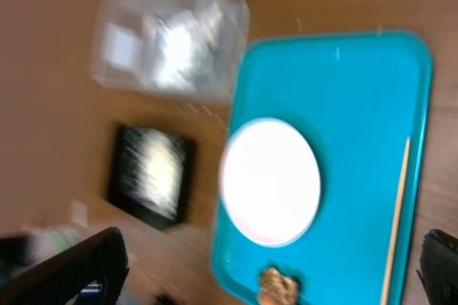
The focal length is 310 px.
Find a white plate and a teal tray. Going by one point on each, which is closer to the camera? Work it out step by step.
White plate: at (271, 183), depth ≈ 47.0 cm
Teal tray: at (353, 85), depth ≈ 41.7 cm
Compare the depths: 41.7 < 47.0
Closer to the camera: teal tray
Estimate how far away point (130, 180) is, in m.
0.71
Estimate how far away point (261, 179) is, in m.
0.48
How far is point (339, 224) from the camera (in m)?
0.41
